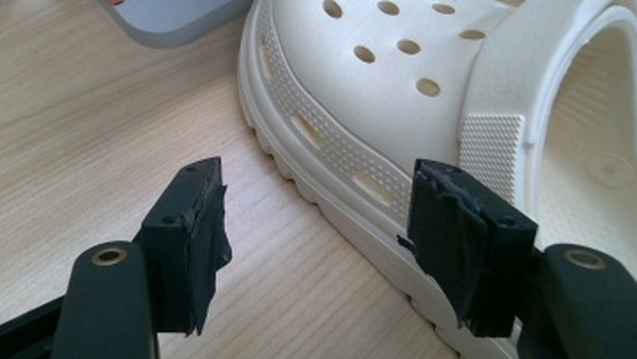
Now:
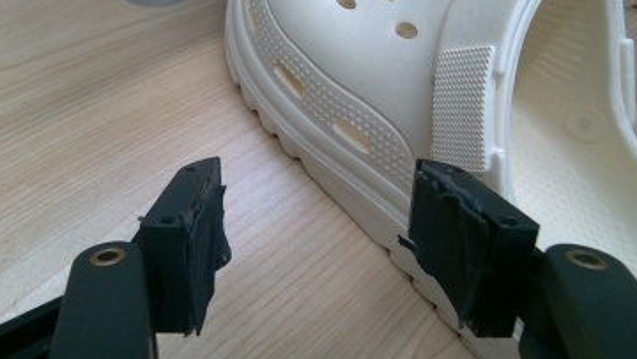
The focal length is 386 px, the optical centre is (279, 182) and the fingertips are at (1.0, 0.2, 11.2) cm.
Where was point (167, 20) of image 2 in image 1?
[179, 62]
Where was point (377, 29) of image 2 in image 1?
[398, 85]
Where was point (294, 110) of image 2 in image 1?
[311, 158]
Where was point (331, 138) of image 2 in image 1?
[350, 189]
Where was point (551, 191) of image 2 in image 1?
[574, 235]
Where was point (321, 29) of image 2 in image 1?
[339, 83]
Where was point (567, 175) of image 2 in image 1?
[591, 220]
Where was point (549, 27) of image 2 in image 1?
[571, 75]
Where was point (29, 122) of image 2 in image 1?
[45, 174]
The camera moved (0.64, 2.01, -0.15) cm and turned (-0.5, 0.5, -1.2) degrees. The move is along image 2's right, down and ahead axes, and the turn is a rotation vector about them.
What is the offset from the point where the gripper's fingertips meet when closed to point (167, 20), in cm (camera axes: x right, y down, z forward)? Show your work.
Same point in image 1: (179, 62)
Lens distortion: small
With the camera's turn undone = (179, 62) rotated by (0.5, -0.5, 1.2) degrees = (178, 56)
Disparity in y = 56 - 20 = 36 px
Pixels from centre = 56 - 182 = -126 px
Depth = (focal length * move down - pixels from centre * move ahead) / disparity = (386 * 2.01 - (-126) * (-0.15)) / 36 = (775.86 - 18.9) / 36 = 756.96 / 36 = 21.0 cm
Right of the camera = (x - centre x) * depth / focal length = (167 - 279) * 21.0 / 386 = -6.1 cm
Down from the camera = (y - centre y) * depth / focal length = (20 - 182) * 21.0 / 386 = -8.8 cm
Offset = (right, down, depth) - fingertips = (-6.1, -8.8, 21.0) - (1.0, 0.2, 11.2) = (-7.1, -9.0, 9.8) cm
Would closing now pinch that exact spot? no
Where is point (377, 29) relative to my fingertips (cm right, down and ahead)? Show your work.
Same point in image 1: (398, 85)
Lens distortion: small
With the camera's turn undone = (398, 85) rotated by (0.5, -0.5, 1.2) degrees = (397, 84)
Disparity in y = 84 - 29 = 55 px
Pixels from centre = 84 - 182 = -98 px
Depth = (focal length * move down - pixels from centre * move ahead) / disparity = (386 * 2.01 - (-98) * (-0.15)) / 55 = (775.86 - 14.7) / 55 = 761.16 / 55 = 13.8 cm
Right of the camera = (x - centre x) * depth / focal length = (377 - 279) * 13.8 / 386 = 3.5 cm
Down from the camera = (y - centre y) * depth / focal length = (29 - 182) * 13.8 / 386 = -5.5 cm
Offset = (right, down, depth) - fingertips = (3.5, -5.5, 13.8) - (1.0, 0.2, 11.2) = (2.5, -5.7, 2.6) cm
Would closing now pinch that exact spot? no
